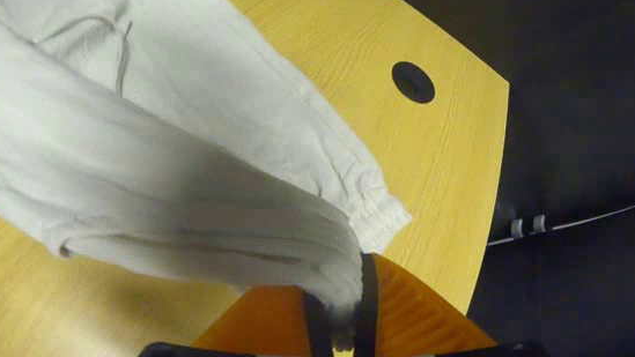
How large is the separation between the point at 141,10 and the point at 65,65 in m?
0.088

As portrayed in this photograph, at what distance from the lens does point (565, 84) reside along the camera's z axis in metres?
0.397

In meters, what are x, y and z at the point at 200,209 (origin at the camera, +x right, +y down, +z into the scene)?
(-0.062, 0.021, 0.193)

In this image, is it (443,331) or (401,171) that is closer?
(443,331)

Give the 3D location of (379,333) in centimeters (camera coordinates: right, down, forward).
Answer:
(1.6, 4.9, 9.2)

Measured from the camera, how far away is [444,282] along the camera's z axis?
0.970 ft

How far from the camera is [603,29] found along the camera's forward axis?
30.2 centimetres

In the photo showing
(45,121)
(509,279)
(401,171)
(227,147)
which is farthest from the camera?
(509,279)

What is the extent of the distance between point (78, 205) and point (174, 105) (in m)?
0.109

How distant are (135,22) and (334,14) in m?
0.223

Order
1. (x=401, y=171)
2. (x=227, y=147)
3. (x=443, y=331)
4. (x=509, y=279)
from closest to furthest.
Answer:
(x=443, y=331) < (x=227, y=147) < (x=401, y=171) < (x=509, y=279)

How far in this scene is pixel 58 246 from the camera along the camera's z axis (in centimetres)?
16.6

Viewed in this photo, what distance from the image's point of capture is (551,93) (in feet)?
1.380

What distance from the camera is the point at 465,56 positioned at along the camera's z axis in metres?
0.445

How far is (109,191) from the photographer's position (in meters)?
0.179

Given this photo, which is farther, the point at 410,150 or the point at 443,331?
the point at 410,150

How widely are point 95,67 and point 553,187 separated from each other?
62.8 centimetres

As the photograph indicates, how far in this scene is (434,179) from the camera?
33.6 cm

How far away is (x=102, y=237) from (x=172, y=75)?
14.5cm

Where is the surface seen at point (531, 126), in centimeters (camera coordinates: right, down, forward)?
(31.6, -7.3, 47.8)

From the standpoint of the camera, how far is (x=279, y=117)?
0.904ft

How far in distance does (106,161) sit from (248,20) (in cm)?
20.1

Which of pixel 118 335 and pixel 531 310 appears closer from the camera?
pixel 118 335
